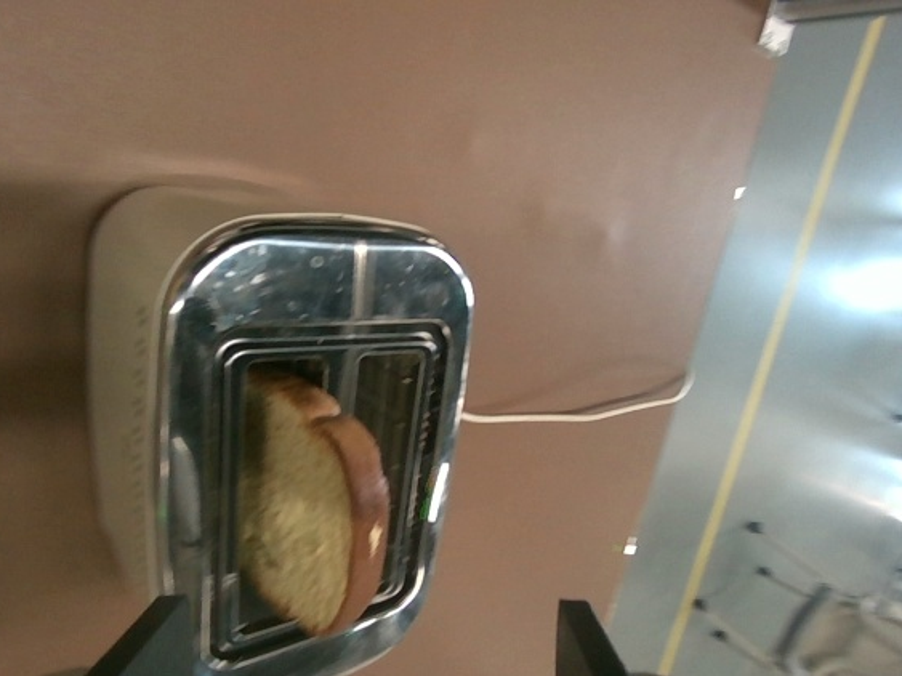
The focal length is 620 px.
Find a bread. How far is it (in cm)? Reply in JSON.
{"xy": [313, 492], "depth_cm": 25.4}
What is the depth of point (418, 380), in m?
0.309
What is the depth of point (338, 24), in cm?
40.0
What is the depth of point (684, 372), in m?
0.791
